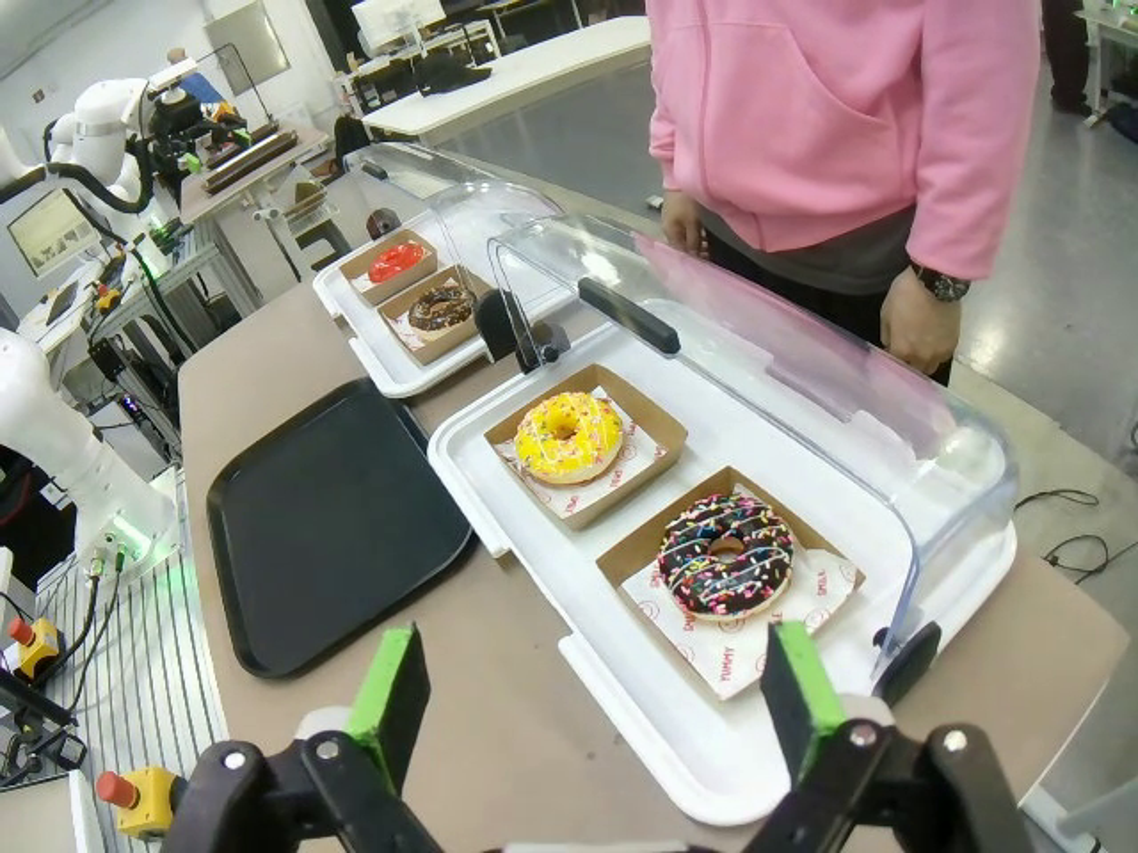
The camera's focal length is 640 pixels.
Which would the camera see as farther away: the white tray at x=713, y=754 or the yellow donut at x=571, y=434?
The yellow donut
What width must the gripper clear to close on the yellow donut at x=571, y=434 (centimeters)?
9.2cm
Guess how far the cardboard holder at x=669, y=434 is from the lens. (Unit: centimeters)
53.7cm
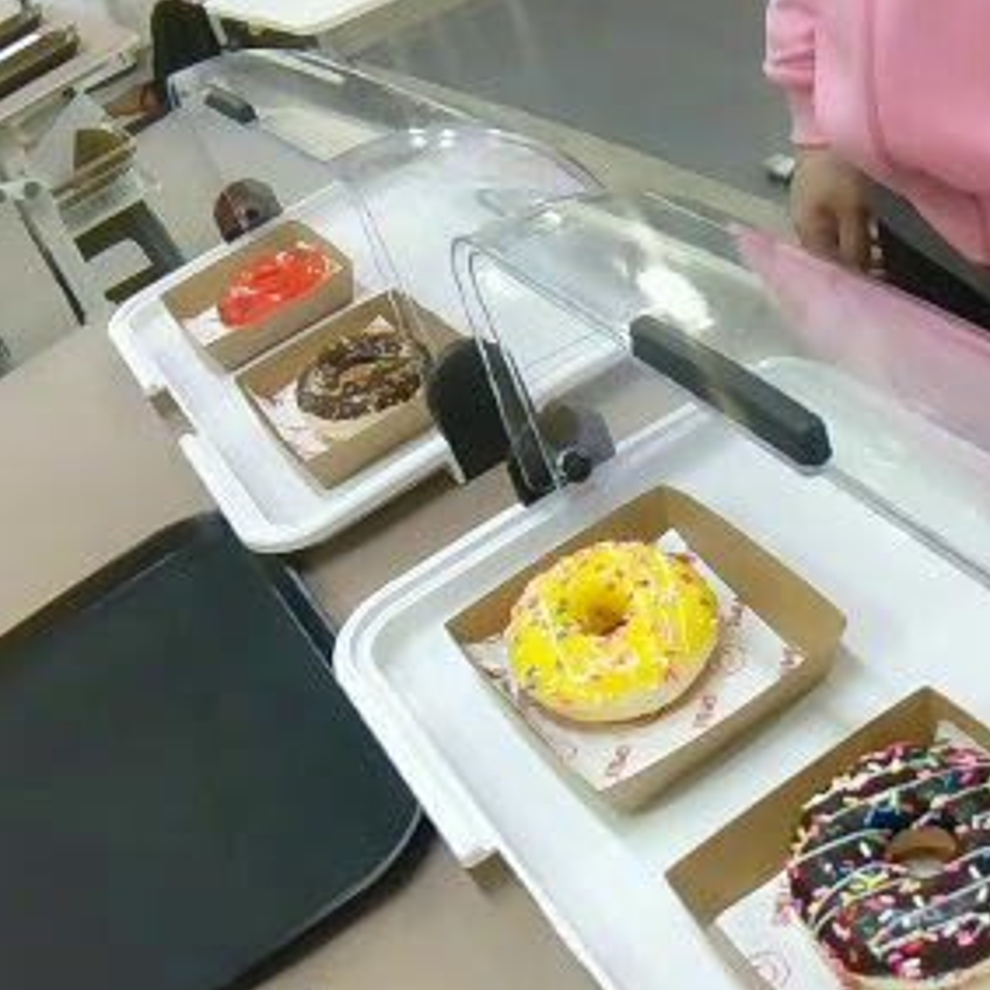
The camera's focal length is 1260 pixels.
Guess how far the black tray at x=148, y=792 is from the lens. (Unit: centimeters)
61.1cm
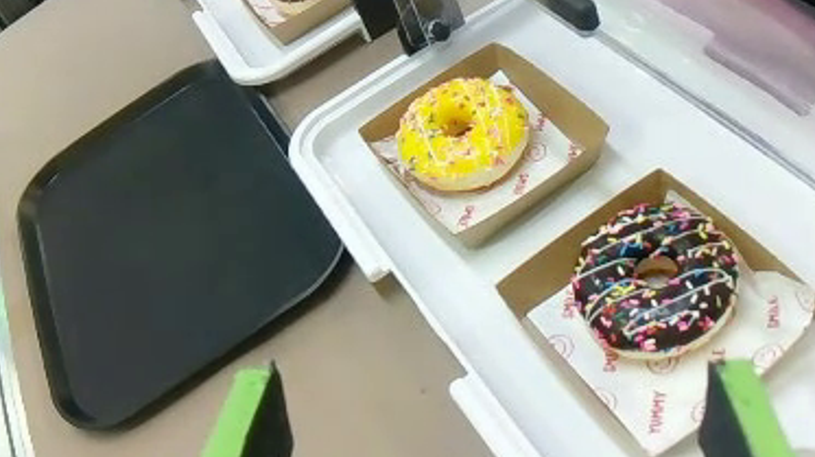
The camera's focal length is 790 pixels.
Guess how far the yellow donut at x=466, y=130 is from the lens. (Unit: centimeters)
56.3cm
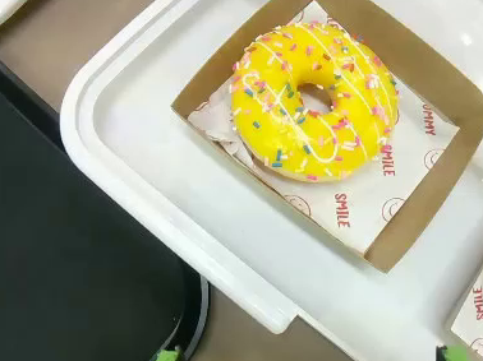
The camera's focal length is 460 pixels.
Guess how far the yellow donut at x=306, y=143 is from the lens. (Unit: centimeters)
23.2cm
